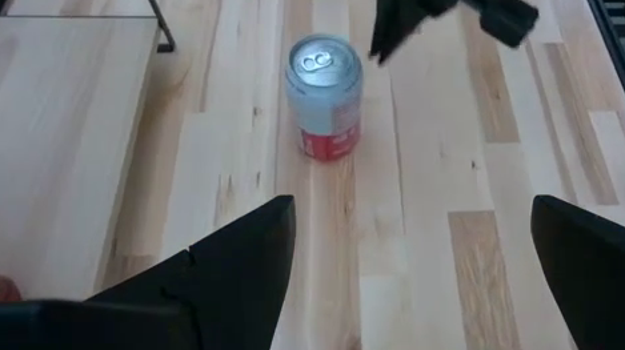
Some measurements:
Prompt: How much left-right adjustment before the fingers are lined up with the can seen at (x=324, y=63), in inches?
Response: Left: 2 inches

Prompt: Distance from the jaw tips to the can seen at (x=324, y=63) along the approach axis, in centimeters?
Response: 23 centimeters

